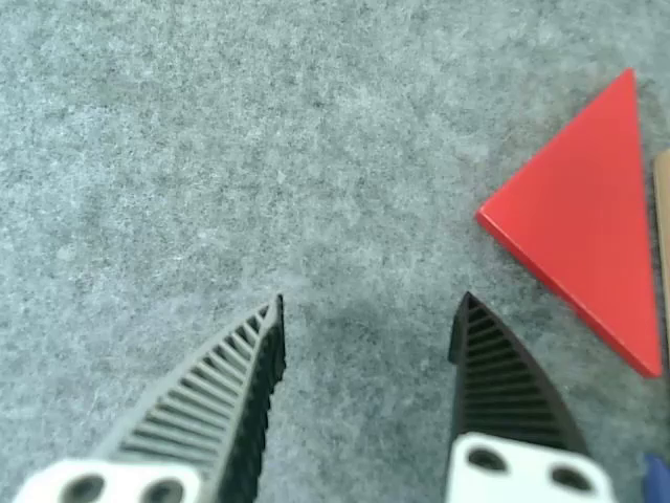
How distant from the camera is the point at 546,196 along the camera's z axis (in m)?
0.15

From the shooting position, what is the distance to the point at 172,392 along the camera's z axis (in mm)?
92

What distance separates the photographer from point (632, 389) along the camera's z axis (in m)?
0.14

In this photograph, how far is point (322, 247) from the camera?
156 millimetres

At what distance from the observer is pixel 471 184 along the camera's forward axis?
0.16 metres

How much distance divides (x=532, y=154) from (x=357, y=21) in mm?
79

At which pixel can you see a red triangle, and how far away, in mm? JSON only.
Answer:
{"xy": [586, 220], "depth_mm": 145}

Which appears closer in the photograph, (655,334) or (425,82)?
(655,334)

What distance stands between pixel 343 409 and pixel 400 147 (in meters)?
0.09

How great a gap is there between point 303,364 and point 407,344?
0.109ft

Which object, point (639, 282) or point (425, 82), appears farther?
point (425, 82)

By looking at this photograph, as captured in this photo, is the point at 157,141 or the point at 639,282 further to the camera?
the point at 157,141

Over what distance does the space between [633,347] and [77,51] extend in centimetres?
21.3

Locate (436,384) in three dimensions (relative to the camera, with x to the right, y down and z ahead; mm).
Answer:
(31, 40, 144)

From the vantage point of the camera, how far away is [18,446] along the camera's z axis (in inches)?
5.84

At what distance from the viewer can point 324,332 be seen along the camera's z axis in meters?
0.15

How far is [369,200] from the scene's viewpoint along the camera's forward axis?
0.16 metres

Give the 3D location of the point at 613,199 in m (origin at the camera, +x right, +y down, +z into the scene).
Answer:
(0.087, -0.016, 0.146)
